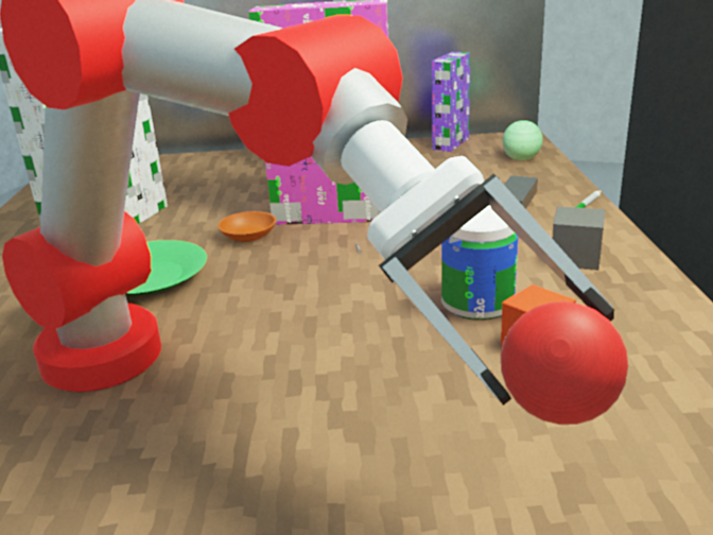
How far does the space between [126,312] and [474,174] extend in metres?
0.416

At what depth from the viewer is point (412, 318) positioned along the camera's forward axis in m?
0.773

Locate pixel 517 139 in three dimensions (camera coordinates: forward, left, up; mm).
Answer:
(1196, -269, 214)

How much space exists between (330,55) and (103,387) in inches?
15.52

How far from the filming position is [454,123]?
1295 millimetres

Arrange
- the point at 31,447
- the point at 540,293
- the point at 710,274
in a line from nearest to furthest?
the point at 31,447, the point at 540,293, the point at 710,274

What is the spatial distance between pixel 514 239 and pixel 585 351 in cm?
37.1

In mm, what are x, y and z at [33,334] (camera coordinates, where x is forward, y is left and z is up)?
(785, 359, -75)

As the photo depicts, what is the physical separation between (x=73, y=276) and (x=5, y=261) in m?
0.083

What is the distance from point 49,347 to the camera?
2.267ft

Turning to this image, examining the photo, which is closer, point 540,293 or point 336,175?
point 336,175

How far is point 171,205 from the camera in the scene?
1.131m

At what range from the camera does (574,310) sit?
0.389m

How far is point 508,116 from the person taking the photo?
1440 mm

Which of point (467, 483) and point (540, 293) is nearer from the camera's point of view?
point (467, 483)

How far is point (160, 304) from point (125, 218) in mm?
175

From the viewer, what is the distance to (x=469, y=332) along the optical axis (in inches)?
29.22

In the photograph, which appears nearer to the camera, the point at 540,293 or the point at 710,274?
the point at 540,293

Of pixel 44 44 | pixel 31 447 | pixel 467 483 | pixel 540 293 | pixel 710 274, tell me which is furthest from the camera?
pixel 710 274

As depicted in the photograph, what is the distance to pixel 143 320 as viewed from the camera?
0.731m

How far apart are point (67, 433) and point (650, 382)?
0.525 meters

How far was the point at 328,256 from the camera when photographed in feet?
3.045

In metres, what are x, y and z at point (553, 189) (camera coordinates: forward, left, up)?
(1.102, -0.303, 0.120)
